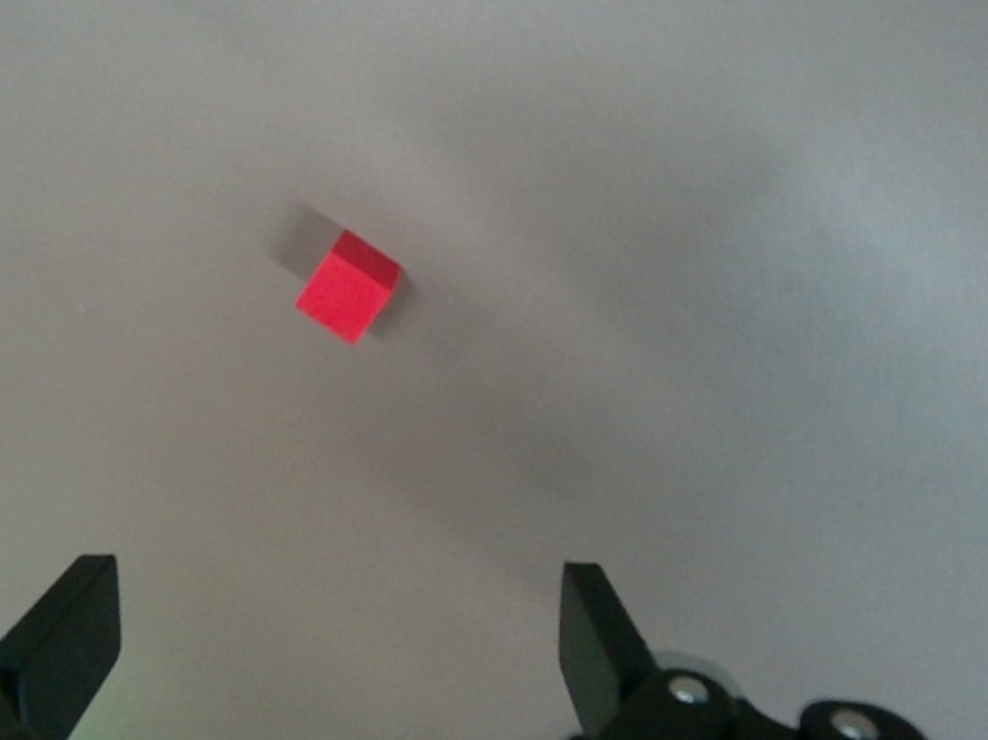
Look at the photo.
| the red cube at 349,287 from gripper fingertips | 199 millimetres |
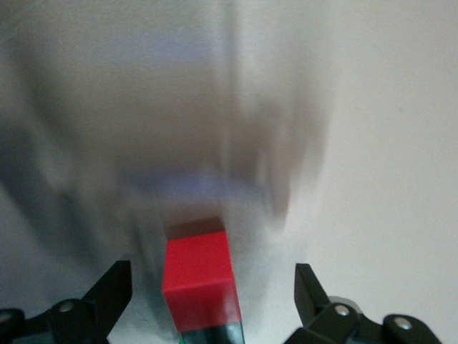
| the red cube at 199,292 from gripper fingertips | 37 millimetres |
